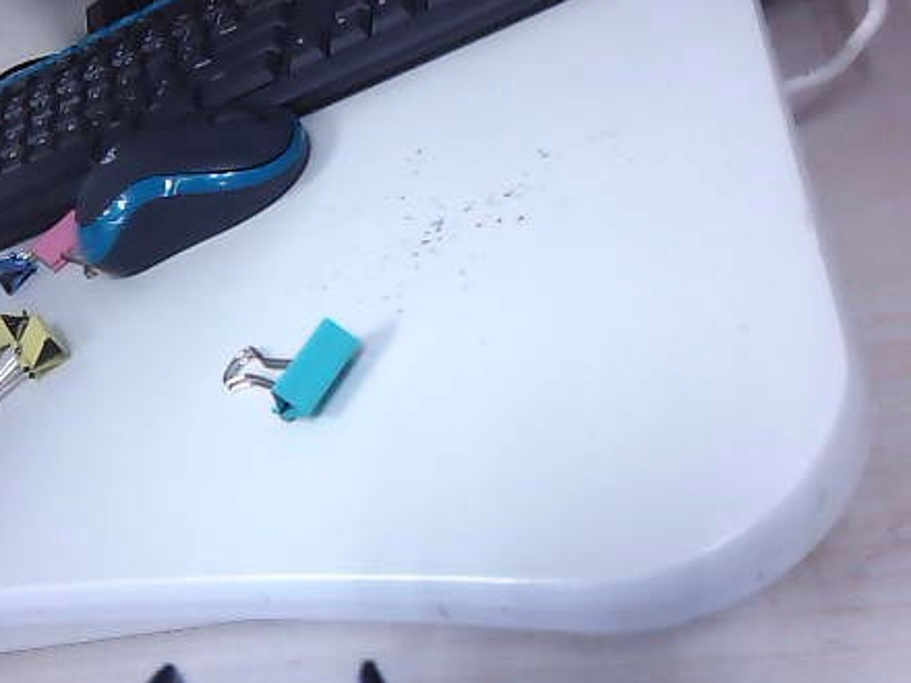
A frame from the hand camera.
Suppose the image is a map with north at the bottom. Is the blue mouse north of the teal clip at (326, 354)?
No.
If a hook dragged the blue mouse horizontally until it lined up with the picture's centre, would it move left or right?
Right.
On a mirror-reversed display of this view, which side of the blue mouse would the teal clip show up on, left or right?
Left.
